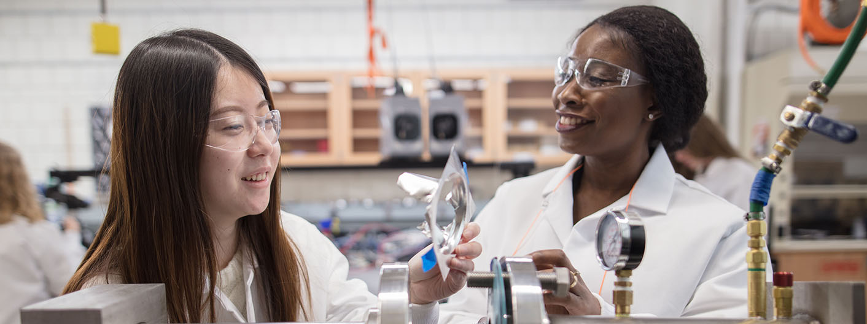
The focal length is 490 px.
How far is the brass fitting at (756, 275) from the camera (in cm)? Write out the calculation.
Edges: (756, 219), (756, 318)
Real size ≈ 12.4 cm
Size in the image = 318 - 219 = 99 px
Depth = focal length × real size / size in the image = 490 × 12.4 / 99 = 61.4 cm
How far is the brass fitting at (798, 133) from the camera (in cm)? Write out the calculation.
Edges: (815, 92), (763, 167)
Real size ≈ 11.7 cm
Size in the image = √((815 - 763)² + (167 - 92)²) = 91 px
Depth = focal length × real size / size in the image = 490 × 11.7 / 91 = 63.0 cm
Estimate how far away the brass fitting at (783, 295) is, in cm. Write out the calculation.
Edges: (783, 271), (783, 319)
Real size ≈ 5.7 cm
Size in the image = 319 - 271 = 48 px
Depth = focal length × real size / size in the image = 490 × 5.7 / 48 = 58.2 cm
